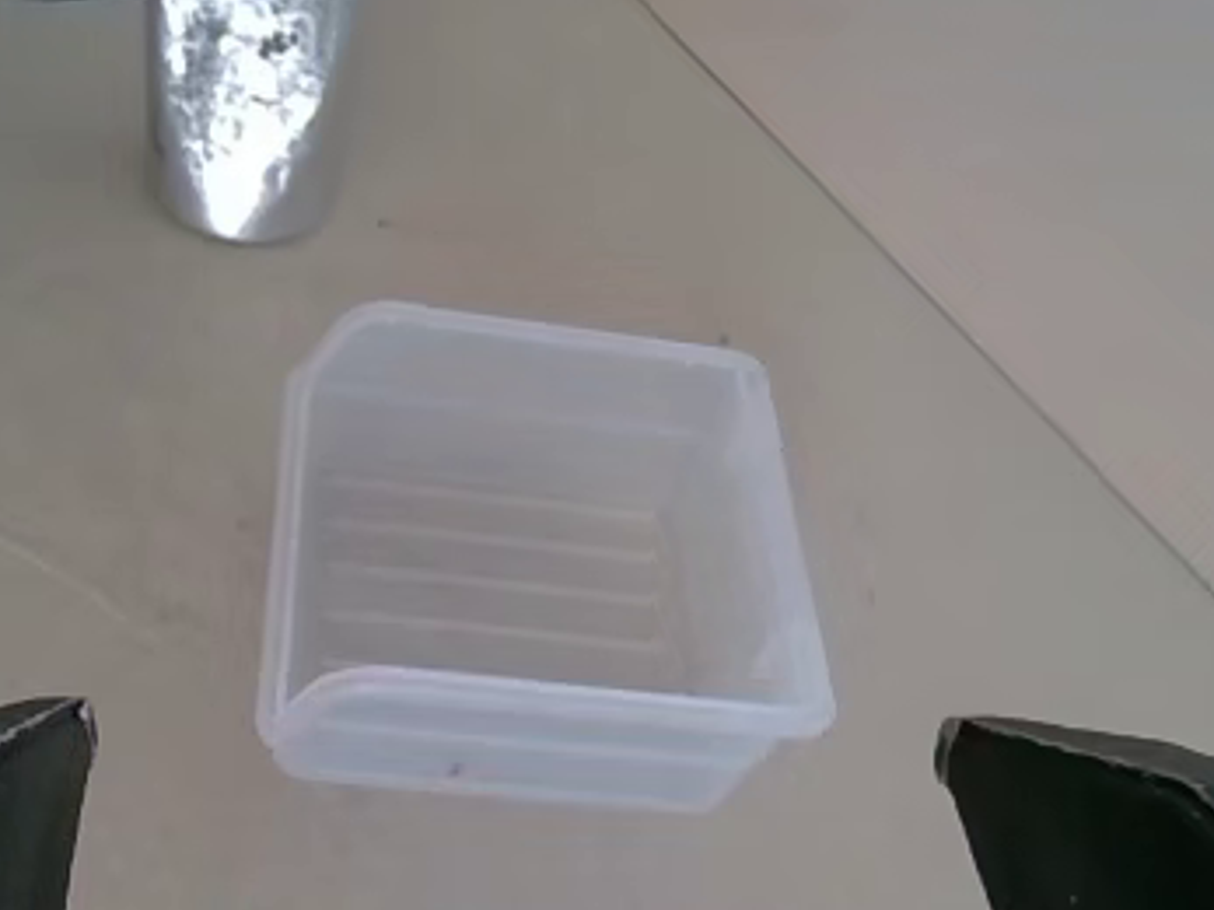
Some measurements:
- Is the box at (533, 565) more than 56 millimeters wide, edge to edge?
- Yep
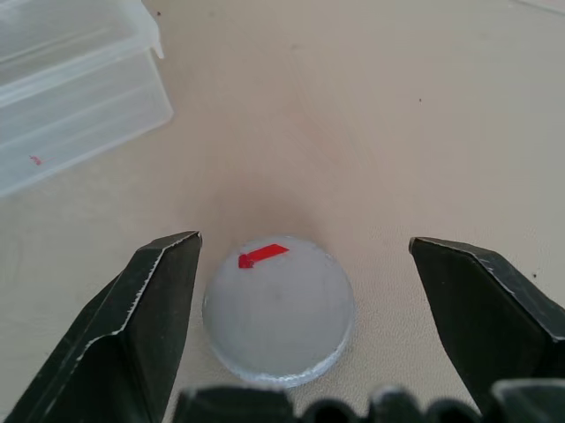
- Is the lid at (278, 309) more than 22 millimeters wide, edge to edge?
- Yep
